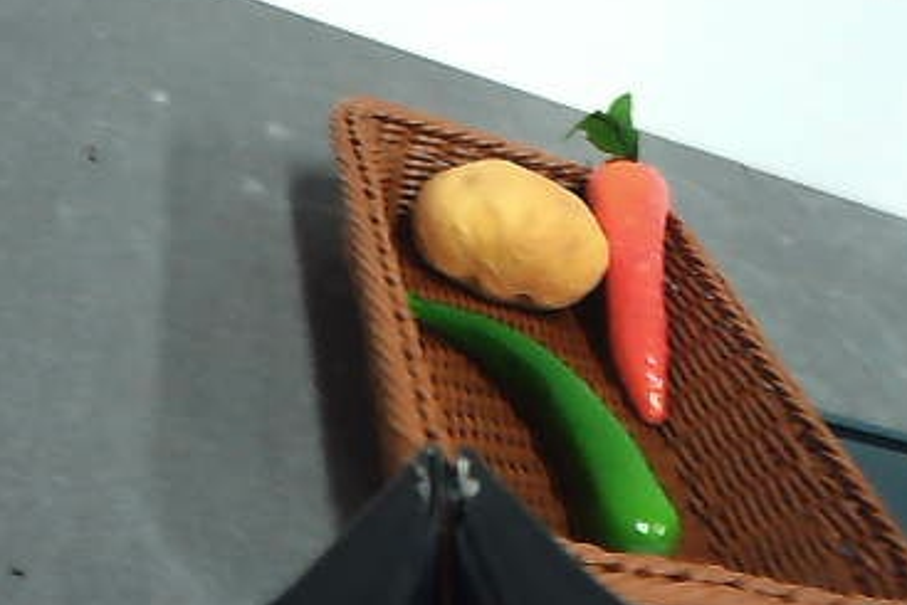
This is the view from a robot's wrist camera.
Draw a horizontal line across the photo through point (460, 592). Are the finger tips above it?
Yes.

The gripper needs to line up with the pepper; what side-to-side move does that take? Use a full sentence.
Seen from the wrist camera, the pepper is offset from the fingertips by 0.040 meters right.

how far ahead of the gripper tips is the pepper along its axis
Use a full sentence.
The fingertips would come level with the pepper after a forward move of 0.261 meters.

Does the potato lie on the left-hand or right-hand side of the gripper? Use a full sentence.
Measured against the claw, the potato lies right.

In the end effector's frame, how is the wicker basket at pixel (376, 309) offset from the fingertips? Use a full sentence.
Using the gripper's own axes, the move from the fingertips to the wicker basket at pixel (376, 309) is 0.024 meters left, 0.077 meters down and 0.235 meters forward.

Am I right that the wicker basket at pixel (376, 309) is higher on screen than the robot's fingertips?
Yes.

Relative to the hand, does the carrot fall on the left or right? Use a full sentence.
With respect to the fingers, the carrot is located on the right.

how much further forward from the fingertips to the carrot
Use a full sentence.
Along the gripper's pointing direction, the carrot lies ahead of the fingertips by 0.358 meters.

